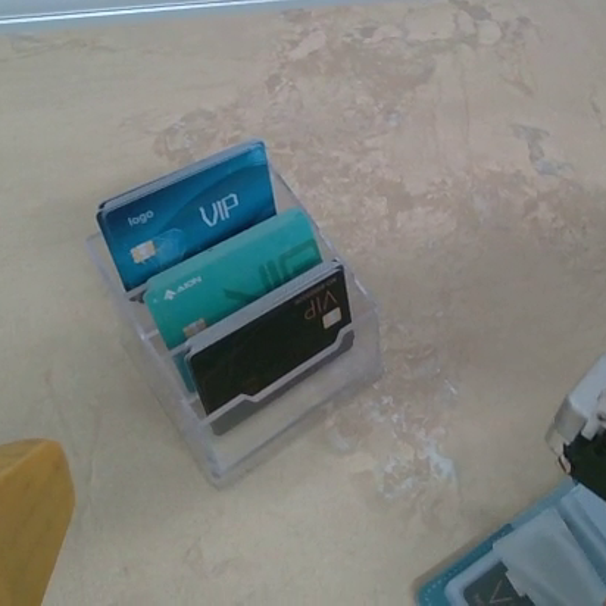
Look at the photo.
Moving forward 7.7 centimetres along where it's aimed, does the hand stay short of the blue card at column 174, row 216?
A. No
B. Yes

B

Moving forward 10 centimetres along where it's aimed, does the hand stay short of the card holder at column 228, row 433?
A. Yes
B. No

A

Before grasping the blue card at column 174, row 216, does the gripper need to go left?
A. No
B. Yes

B

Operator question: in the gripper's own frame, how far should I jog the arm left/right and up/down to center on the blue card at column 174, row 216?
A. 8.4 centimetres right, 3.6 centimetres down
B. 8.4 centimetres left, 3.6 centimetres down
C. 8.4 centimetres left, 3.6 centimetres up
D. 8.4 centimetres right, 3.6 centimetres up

B

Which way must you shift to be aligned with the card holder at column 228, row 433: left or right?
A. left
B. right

A

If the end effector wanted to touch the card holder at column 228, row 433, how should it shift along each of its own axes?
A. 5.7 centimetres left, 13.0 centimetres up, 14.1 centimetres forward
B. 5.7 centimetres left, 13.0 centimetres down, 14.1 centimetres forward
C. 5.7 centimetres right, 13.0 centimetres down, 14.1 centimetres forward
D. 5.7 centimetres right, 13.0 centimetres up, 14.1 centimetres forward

B

